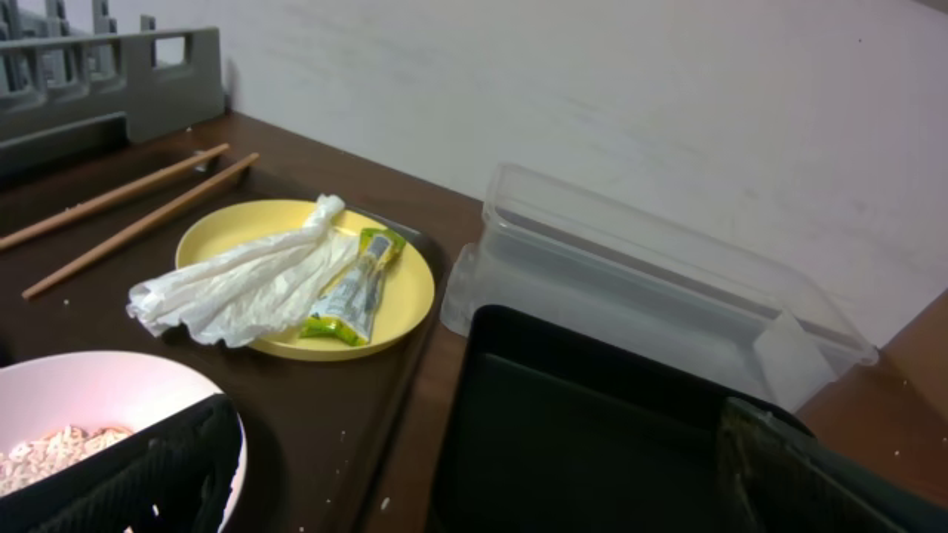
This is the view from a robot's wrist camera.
Measured horizontally, which side edge of the photo is a shorter distance from the white napkin at column 237, row 282: left or right?
A: right
B: left

B

Is more or less of the white bowl at column 91, row 406 found on the photo's right half than on its left half?
A: less
B: more

A

